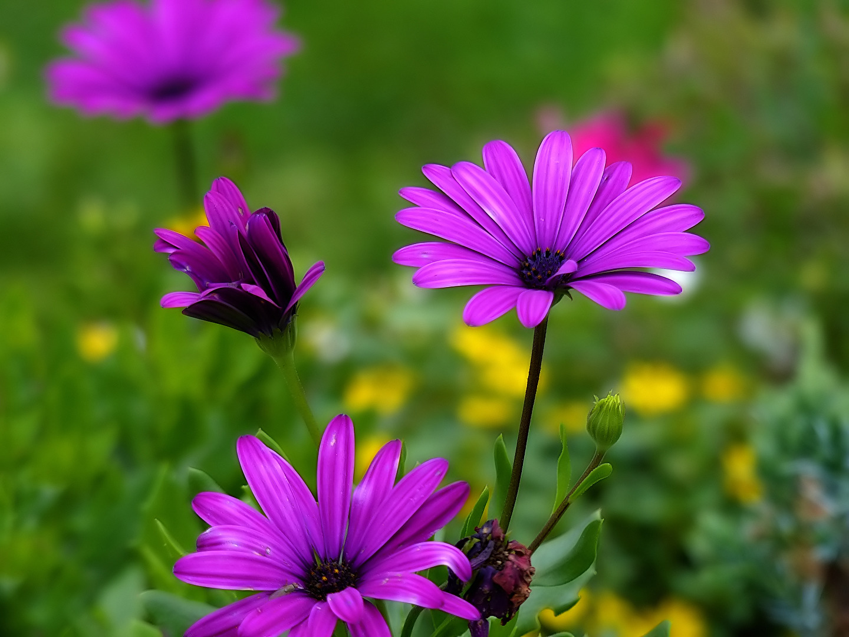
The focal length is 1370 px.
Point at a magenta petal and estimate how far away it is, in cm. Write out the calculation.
Pixel: (336, 482)
Opposite edges: (331, 558), (341, 414)
Apparent size = √((341 - 331)² + (558 - 414)²) = 144 px
Actual size ≈ 2.8 cm
Depth = focal length × actual size / apparent size = 1370 × 2.8 / 144 = 26.6 cm
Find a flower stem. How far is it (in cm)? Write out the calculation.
Pixel: (524, 423)
Opposite edges: (505, 532), (546, 316)
Apparent size = √((546 - 505)² + (532 - 316)²) = 220 px
Actual size ≈ 4.2 cm
Depth = focal length × actual size / apparent size = 1370 × 4.2 / 220 = 26.2 cm
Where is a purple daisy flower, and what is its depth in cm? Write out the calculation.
Pixel: (545, 230)
Opposite edges: (395, 217), (708, 245)
Apparent size = √((708 - 395)² + (245 - 217)²) = 314 px
Actual size ≈ 6.2 cm
Depth = focal length × actual size / apparent size = 1370 × 6.2 / 314 = 27.1 cm
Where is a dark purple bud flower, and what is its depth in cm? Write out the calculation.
Pixel: (237, 268)
Opposite edges: (204, 197), (291, 338)
Apparent size = √((291 - 204)² + (338 - 197)²) = 166 px
Actual size ≈ 3.1 cm
Depth = focal length × actual size / apparent size = 1370 × 3.1 / 166 = 25.6 cm
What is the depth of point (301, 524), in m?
0.26
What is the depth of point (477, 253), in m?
0.27
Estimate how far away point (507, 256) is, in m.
0.27
